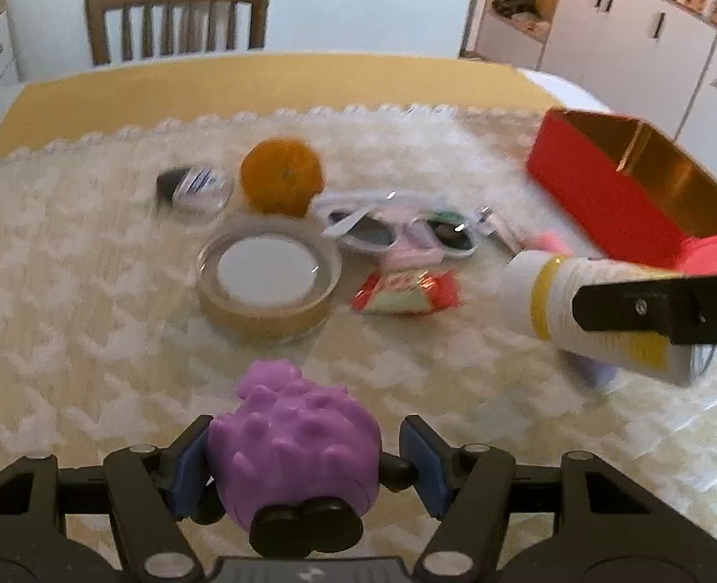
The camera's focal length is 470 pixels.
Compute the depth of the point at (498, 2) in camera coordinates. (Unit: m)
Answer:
2.617 metres.
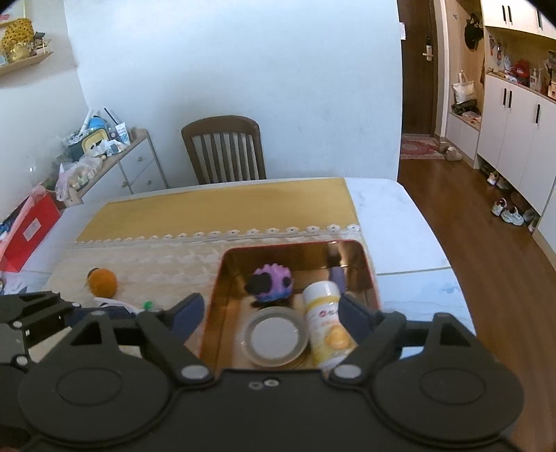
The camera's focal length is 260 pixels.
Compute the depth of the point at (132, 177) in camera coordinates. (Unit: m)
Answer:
1.049 metres.
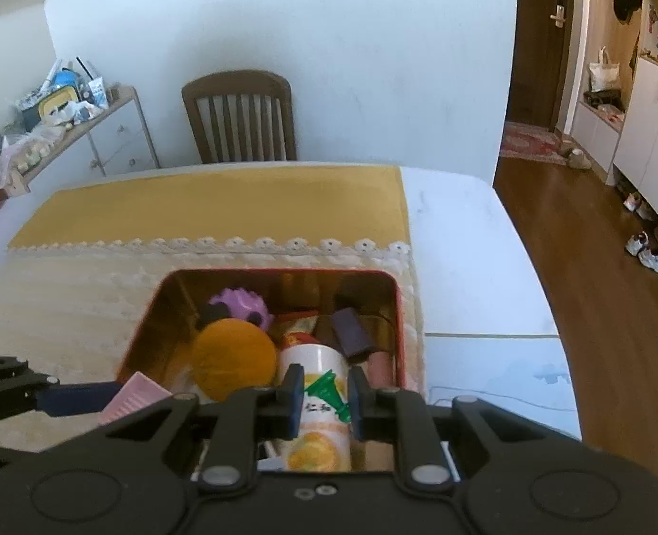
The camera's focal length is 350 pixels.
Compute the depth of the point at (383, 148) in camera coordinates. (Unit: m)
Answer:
1.167 metres.
